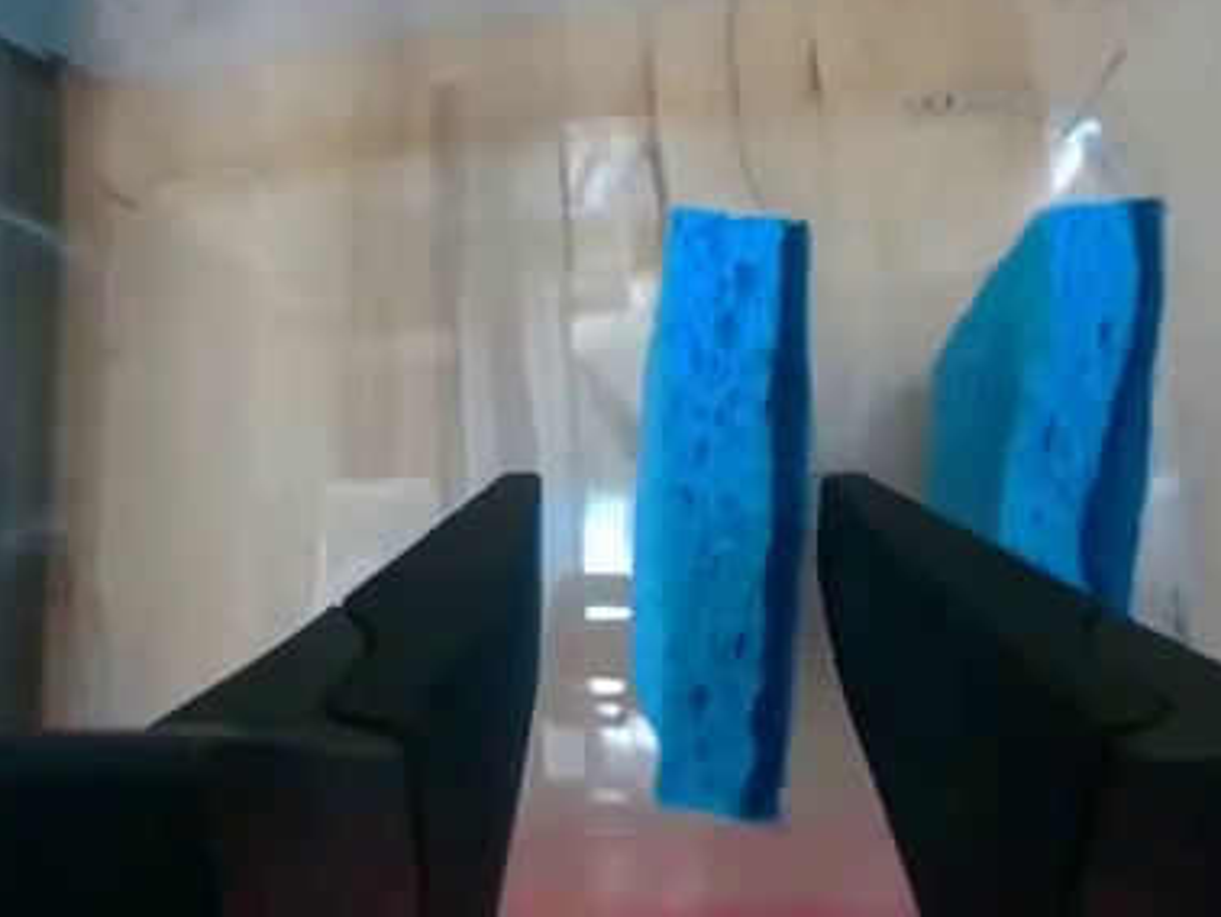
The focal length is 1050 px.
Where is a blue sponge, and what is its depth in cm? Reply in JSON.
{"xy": [725, 395], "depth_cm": 10.7}
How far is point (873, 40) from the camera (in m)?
0.224
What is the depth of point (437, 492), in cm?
22.2
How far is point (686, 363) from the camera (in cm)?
10.8
